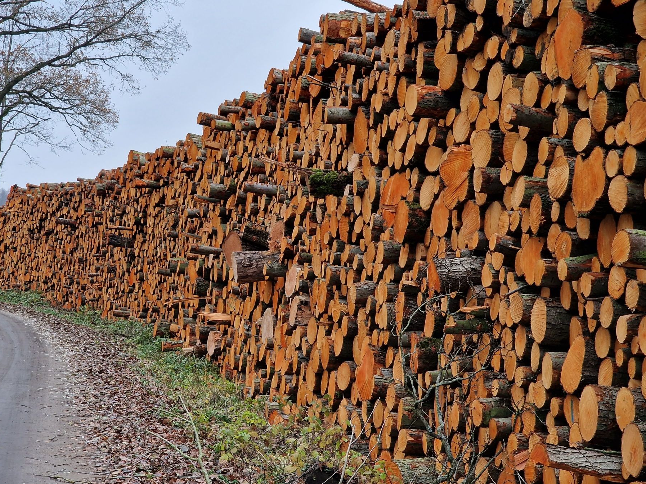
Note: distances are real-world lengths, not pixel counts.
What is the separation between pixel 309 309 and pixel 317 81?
2.51m

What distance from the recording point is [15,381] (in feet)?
27.2

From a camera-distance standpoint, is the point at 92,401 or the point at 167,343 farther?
the point at 167,343

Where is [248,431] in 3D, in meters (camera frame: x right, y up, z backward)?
(-0.65, -1.65, -5.42)

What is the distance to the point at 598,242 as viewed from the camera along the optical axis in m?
3.03

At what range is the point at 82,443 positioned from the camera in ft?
19.7

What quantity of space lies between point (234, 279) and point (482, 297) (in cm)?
397

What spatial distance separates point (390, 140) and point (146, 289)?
8.87 meters

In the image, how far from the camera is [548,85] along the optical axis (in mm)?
3438

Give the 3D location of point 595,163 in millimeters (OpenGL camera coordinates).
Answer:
(1298, 377, -2971)

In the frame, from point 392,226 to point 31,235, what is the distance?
60.2 feet

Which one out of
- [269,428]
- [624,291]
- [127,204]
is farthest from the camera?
[127,204]

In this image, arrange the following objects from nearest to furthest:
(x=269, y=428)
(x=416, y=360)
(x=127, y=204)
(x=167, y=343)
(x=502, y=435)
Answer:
(x=502, y=435), (x=416, y=360), (x=269, y=428), (x=167, y=343), (x=127, y=204)

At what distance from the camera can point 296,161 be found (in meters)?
7.40

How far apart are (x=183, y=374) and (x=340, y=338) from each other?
399cm

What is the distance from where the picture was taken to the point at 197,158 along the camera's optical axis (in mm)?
10680

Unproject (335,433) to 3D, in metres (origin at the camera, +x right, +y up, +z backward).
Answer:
(0.10, -1.54, -5.01)

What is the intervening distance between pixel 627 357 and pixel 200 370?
22.8 feet

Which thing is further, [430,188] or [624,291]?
[430,188]

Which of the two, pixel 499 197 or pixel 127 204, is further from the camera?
pixel 127 204

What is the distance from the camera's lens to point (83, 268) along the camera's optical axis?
1691cm

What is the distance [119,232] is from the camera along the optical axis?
14.6 m

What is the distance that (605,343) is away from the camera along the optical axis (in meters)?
2.91
